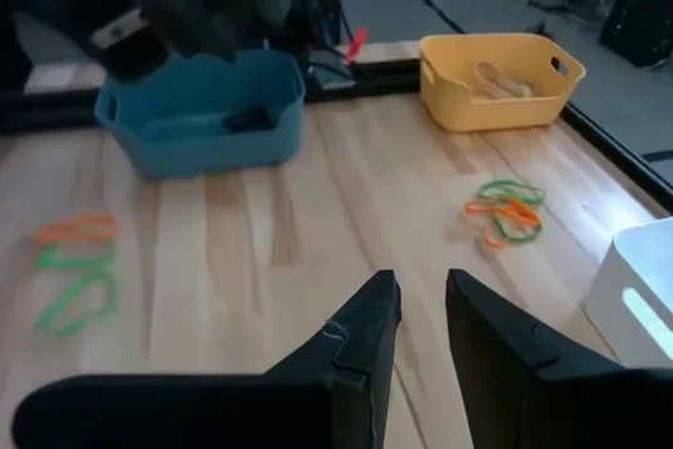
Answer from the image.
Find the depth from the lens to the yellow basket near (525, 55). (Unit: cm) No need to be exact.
61 cm
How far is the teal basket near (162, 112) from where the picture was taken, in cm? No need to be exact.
50 cm
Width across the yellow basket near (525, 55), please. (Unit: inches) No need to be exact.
8 in
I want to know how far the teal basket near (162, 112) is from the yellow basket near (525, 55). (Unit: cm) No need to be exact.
51 cm
